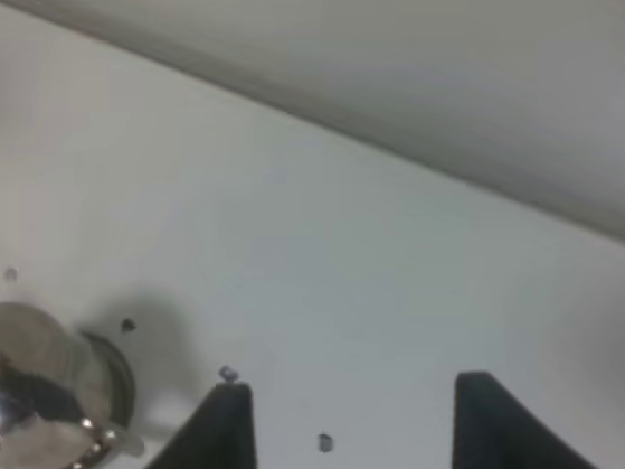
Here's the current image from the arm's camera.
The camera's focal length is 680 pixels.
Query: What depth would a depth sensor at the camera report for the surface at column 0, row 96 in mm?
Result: Around 540 millimeters.
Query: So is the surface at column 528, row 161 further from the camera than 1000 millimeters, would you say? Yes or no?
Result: No.
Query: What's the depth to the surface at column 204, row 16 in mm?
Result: Around 532 millimeters.
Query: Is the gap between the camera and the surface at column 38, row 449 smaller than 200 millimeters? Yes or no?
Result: No.
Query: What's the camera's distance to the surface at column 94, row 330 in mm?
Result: Around 447 millimeters.
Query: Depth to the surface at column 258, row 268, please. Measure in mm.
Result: Around 457 millimeters.
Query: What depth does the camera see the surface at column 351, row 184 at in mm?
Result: Around 480 millimeters.
